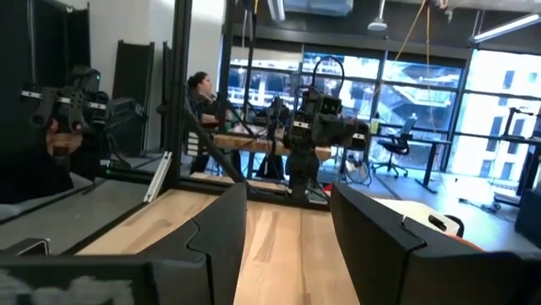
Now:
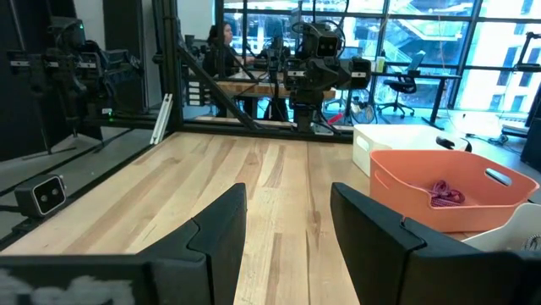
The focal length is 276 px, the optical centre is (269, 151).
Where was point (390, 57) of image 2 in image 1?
[384, 117]
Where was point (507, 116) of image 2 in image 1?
[498, 183]
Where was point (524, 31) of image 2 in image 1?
[507, 104]
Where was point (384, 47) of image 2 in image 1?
[378, 109]
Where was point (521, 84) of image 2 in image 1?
[509, 151]
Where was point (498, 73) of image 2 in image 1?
[486, 140]
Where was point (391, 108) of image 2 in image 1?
[385, 167]
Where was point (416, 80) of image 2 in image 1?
[409, 142]
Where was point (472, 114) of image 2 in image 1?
[463, 179]
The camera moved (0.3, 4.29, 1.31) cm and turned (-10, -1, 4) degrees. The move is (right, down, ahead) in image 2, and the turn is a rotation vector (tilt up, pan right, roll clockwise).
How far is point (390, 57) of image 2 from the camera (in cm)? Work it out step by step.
Match in image 1: (384, 117)
Lens distortion: small
With the camera's turn undone = (384, 117) rotated by (10, 1, -4) degrees = (390, 57)
Disparity in x = 390 − 390 = 0 px, too small to triangulate
Depth by eye ≈ 452.4 cm
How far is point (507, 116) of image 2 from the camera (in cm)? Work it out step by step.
Match in image 1: (498, 183)
Lens distortion: small
With the camera's turn undone = (498, 183) rotated by (10, 1, -4) degrees = (506, 118)
Disparity in y = 118 − 116 = 2 px, too small to triangulate
Depth by eye ≈ 434.0 cm
